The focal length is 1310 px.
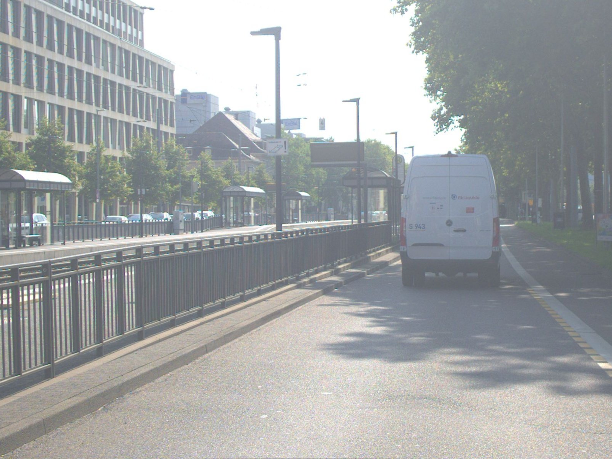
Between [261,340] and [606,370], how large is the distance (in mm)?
4082

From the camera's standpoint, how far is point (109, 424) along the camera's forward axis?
363 inches

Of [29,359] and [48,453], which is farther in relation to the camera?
[29,359]

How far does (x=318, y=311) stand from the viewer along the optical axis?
1945 cm

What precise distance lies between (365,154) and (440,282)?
1381 cm

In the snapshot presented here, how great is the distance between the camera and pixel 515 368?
42.2 feet

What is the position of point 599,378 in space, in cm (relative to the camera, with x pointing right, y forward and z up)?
(272, 1216, -137)

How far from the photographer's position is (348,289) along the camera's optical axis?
25101mm

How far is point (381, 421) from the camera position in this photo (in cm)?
956

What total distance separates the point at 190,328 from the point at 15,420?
20.2 feet

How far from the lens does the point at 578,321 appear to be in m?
18.5

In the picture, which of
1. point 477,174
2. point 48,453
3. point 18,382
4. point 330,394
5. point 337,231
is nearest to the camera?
point 48,453

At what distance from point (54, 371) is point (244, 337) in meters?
4.74

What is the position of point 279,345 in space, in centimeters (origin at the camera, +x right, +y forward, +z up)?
(-30, 1461, -129)

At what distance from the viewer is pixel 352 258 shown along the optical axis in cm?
3170

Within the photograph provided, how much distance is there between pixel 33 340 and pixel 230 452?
2.46 m

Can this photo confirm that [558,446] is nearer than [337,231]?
Yes

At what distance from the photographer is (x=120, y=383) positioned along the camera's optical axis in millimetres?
10534

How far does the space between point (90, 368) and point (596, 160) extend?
6745 centimetres

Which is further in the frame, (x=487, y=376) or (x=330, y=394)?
(x=487, y=376)

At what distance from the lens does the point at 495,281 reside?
25830 mm

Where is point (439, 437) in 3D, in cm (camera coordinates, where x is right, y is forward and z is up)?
(91, 895, -141)

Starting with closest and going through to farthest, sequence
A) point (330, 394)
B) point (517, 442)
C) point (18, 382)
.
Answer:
point (517, 442)
point (18, 382)
point (330, 394)
